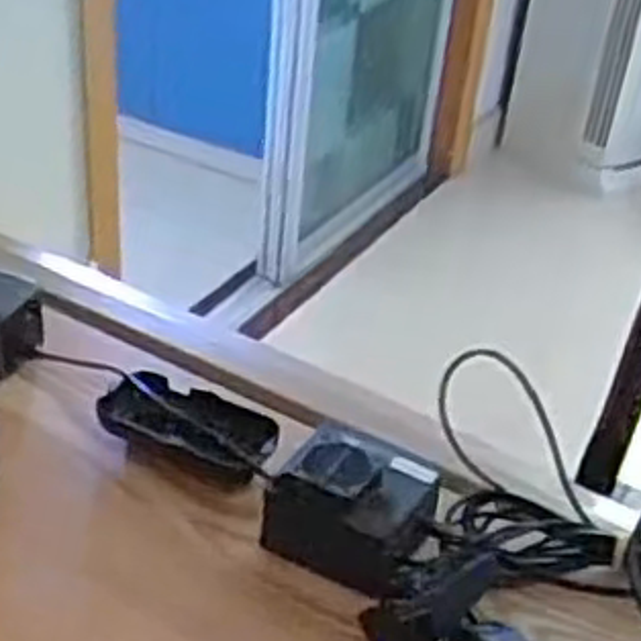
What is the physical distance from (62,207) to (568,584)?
46.38 inches

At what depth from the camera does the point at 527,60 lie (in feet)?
8.729

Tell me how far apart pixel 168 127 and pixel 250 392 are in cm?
181.9

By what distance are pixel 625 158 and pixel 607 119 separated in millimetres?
94

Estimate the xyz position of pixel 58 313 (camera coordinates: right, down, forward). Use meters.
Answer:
(-0.176, -0.005, 0.804)

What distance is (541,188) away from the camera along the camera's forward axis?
269.2 cm

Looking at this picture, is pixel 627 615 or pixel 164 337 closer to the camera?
pixel 627 615

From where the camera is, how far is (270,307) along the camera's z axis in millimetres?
2216

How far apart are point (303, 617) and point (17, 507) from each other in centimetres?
17.4

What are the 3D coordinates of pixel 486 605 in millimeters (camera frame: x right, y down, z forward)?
(88, 150, 631)

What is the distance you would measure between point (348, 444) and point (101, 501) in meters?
0.146

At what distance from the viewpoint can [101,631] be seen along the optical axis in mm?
603

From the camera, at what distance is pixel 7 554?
63.1cm

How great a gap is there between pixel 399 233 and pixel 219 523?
74.13 inches

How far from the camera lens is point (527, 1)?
259.2 cm

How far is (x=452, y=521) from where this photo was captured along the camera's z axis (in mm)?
655

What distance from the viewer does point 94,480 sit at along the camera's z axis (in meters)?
0.689

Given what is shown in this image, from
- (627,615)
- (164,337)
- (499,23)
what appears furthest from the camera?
(499,23)

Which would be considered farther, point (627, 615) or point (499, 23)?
point (499, 23)

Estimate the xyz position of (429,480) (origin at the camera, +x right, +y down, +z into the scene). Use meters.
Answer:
(0.059, 0.088, 0.657)

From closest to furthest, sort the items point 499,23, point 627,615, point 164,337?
1. point 627,615
2. point 164,337
3. point 499,23

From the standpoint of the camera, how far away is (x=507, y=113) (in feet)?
8.781

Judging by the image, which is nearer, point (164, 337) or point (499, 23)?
point (164, 337)
